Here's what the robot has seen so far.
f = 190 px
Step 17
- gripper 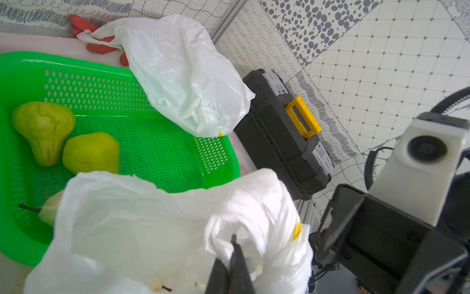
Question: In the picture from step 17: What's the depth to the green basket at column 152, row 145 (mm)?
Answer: 424 mm, roughly.

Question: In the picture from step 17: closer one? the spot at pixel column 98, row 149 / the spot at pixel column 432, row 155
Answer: The spot at pixel column 432, row 155 is nearer.

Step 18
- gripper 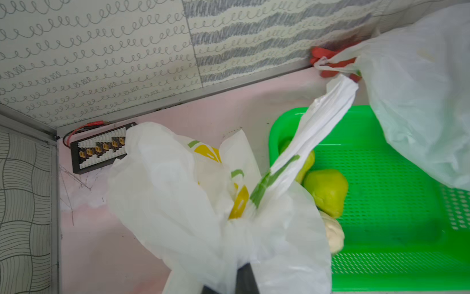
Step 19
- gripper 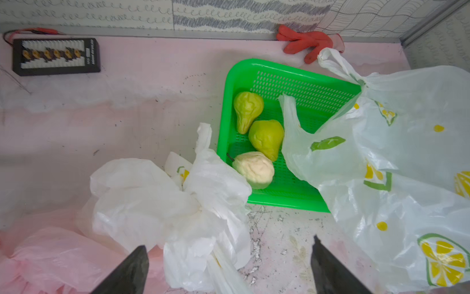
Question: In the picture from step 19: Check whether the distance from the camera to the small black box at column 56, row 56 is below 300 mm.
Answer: no

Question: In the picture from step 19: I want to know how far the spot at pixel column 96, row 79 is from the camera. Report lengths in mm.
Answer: Somewhere near 398 mm.

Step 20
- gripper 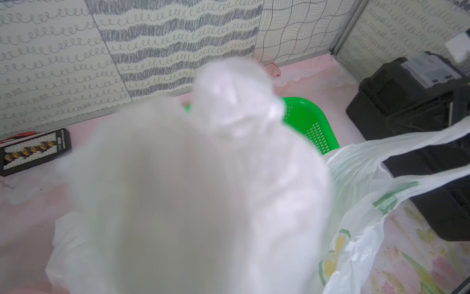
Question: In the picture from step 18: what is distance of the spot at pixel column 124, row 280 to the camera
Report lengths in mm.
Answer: It's about 349 mm away.

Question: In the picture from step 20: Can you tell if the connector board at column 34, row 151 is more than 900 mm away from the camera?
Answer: no

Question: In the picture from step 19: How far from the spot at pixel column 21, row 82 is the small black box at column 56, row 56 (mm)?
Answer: Straight line: 81 mm.

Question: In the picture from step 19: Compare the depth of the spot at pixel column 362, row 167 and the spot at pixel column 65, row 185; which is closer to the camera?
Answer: The spot at pixel column 362, row 167 is nearer the lens.

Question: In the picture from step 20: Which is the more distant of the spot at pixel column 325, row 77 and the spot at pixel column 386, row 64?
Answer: The spot at pixel column 325, row 77 is deeper.

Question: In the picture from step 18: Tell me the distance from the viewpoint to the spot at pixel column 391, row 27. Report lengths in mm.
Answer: Roughly 506 mm from the viewpoint.

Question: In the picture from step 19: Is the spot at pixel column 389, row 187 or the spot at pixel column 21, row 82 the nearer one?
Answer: That's the spot at pixel column 389, row 187.

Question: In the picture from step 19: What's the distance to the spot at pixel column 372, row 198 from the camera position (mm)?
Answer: Its depth is about 249 mm.

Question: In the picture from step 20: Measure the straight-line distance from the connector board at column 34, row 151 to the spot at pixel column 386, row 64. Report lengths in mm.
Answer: I get 887 mm.

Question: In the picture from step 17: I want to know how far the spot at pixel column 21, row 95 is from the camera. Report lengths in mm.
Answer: 255 mm or so.

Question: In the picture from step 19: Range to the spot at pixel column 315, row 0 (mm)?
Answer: Somewhere near 490 mm.

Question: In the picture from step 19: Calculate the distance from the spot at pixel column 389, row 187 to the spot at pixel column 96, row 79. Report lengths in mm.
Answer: roughly 539 mm

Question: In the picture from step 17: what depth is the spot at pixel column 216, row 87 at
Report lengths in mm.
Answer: The camera is 428 mm from the spot at pixel column 216, row 87.

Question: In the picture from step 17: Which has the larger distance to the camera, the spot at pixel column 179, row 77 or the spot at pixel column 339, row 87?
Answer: The spot at pixel column 339, row 87 lies farther out.

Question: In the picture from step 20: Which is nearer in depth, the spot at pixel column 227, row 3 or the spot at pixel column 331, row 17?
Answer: The spot at pixel column 227, row 3 is nearer the lens.

